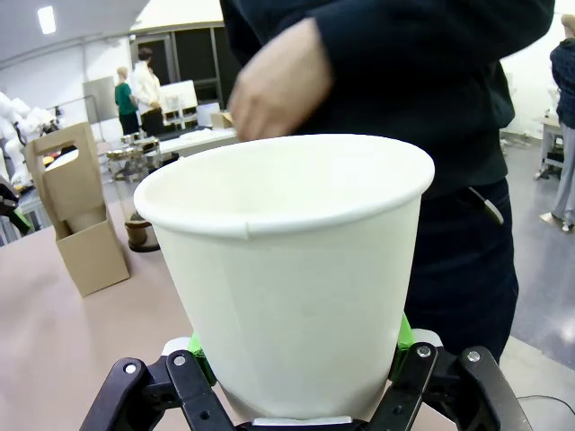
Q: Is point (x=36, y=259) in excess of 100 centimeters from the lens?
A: no
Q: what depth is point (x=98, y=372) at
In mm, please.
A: ~268 millimeters
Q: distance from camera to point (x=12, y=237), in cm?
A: ~154.1 centimeters
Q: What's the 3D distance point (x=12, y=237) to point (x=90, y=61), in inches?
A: ~185.2 inches
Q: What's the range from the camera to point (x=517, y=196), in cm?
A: ~258.8 centimeters
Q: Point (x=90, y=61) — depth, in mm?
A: ~4646 millimeters
